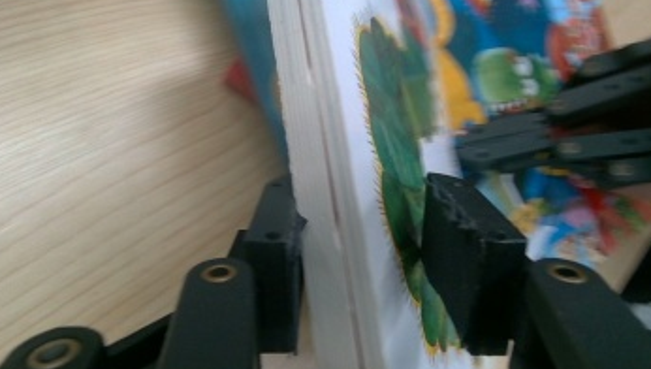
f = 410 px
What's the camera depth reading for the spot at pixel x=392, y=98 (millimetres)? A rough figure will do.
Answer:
138 mm
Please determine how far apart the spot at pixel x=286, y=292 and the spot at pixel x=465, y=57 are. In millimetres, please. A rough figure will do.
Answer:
191 mm
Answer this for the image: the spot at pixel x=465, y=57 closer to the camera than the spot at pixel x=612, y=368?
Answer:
nope
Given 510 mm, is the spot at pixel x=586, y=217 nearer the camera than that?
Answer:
yep
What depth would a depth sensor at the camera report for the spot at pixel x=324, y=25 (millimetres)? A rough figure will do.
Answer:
92 mm
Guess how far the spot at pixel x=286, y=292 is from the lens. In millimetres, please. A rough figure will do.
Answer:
77 mm
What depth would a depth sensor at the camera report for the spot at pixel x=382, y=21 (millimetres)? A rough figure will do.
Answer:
145 mm
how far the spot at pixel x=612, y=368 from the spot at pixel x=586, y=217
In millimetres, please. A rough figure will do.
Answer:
245 mm
